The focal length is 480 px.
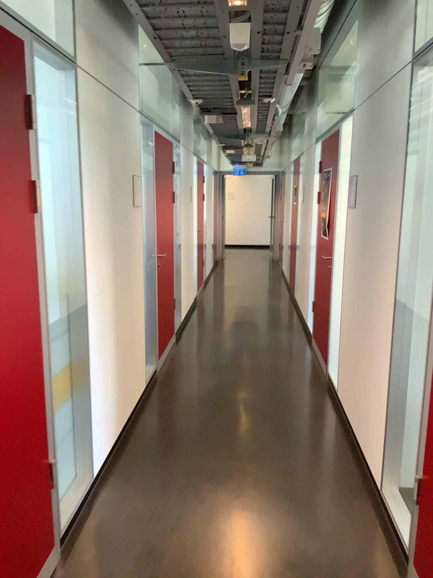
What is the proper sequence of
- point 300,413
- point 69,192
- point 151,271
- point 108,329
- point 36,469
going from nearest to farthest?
point 36,469, point 69,192, point 108,329, point 300,413, point 151,271

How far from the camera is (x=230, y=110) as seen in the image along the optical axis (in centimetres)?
443

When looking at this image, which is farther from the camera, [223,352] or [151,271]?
[223,352]

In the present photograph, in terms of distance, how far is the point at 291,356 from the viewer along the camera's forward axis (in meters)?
4.69

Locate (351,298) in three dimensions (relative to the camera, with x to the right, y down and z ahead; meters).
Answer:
(0.91, 0.10, 3.23)

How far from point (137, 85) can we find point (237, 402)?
7.78 ft

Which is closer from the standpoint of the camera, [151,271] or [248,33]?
[248,33]

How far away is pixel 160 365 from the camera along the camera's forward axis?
4.38 meters

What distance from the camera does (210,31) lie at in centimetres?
230

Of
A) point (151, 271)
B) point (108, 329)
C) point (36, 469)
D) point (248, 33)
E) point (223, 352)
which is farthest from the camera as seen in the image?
point (223, 352)

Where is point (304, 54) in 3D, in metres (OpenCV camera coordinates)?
(0.47, -1.21, 2.55)

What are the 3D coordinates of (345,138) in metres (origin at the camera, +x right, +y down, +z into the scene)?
(0.86, -0.97, 3.22)

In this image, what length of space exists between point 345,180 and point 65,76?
1.91m

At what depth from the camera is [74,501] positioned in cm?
242

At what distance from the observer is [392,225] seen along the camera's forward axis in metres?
2.30

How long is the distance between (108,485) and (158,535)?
1.63ft

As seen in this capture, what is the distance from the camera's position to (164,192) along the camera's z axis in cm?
422

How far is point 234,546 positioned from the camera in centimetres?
218

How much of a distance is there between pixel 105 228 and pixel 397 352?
5.56 feet

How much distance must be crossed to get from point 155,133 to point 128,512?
2.83m

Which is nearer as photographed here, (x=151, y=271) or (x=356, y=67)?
(x=356, y=67)

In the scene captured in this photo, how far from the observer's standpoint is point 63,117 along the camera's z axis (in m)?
2.08

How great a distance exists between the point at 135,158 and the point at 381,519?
247 cm
